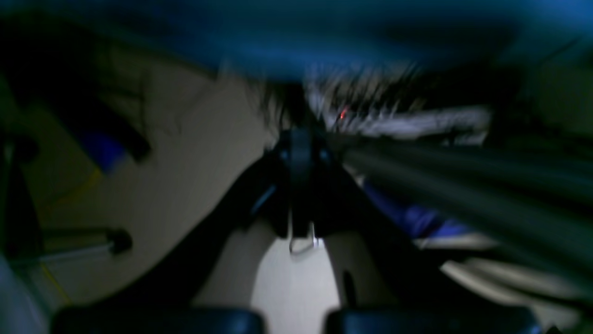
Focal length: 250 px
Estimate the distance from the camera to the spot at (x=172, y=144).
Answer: Approximately 84.7cm
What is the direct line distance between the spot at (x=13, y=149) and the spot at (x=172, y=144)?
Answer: Approximately 48.3cm
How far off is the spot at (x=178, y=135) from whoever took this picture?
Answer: Approximately 84.4cm
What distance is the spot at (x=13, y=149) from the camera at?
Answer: Approximately 77.8cm
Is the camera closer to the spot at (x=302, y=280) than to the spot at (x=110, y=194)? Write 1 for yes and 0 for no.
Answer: 0
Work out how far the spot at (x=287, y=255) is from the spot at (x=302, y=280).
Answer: Approximately 12.5cm
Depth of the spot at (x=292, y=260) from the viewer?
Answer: Approximately 98.6cm
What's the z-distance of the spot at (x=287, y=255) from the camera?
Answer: Approximately 98.1cm
